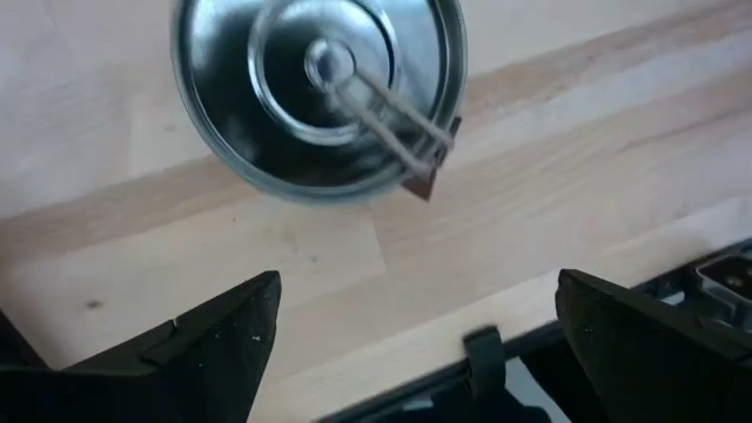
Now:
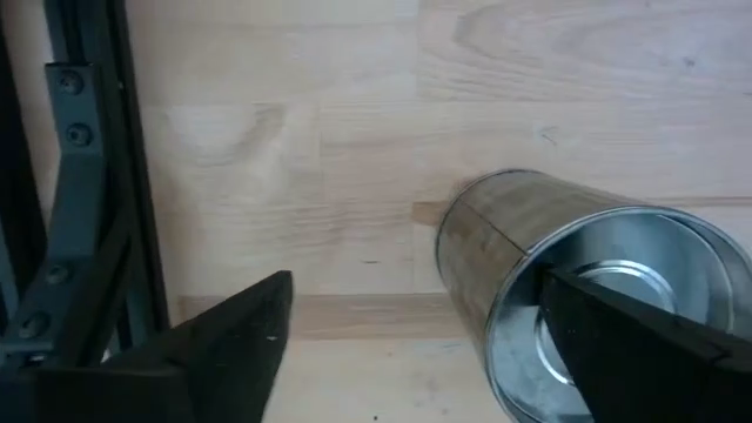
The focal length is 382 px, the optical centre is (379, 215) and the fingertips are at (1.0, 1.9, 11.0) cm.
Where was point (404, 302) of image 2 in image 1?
[215, 163]
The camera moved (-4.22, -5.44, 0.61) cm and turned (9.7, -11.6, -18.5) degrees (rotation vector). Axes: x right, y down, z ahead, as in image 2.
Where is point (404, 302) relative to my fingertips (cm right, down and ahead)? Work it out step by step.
Same point in image 1: (215, 163)
Lens distortion: small
Without the rotation = (215, 163) rotated by (-9.7, 11.6, 18.5) degrees = (314, 194)
Shift in y = 194 - 302 = -108 px
Pixels from centre = 194 - 215 = -21 px
Depth = (focal length * move down - pixels from centre * move ahead) / shift = (382 * (-5.44) - (-21) * 0.61) / (-108) = (-2078.08 - (-12.81)) / (-108) = -2065.27 / (-108) = 19.1 cm
Right of the camera = (x - centre x) * depth / focal length = (404 - 379) * 19.1 / 382 = 1.3 cm
Down from the camera = (y - centre y) * depth / focal length = (302 - 215) * 19.1 / 382 = 4.4 cm
From the fingertips = (right, down, depth) - fingertips = (1.3, 4.4, 19.1) - (1.0, 1.9, 11.0) = (0.3, 2.5, 8.1) cm
Would closing now pinch that exact spot? no
